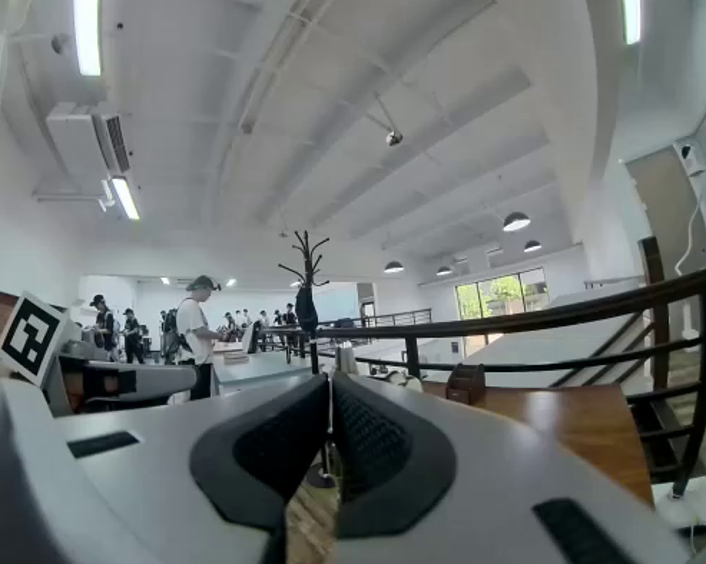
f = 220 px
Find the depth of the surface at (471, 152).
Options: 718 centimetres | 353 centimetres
353 centimetres
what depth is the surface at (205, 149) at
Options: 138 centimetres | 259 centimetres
259 centimetres
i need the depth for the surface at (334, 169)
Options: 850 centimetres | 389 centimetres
389 centimetres
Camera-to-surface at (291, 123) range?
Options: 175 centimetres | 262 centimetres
262 centimetres
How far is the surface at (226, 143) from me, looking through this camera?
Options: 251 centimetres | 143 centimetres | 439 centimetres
251 centimetres
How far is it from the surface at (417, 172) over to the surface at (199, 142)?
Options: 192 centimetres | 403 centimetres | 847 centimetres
403 centimetres
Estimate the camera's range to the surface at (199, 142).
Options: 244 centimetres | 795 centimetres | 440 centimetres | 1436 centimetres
244 centimetres
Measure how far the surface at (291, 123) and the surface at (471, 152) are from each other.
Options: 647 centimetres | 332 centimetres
332 centimetres
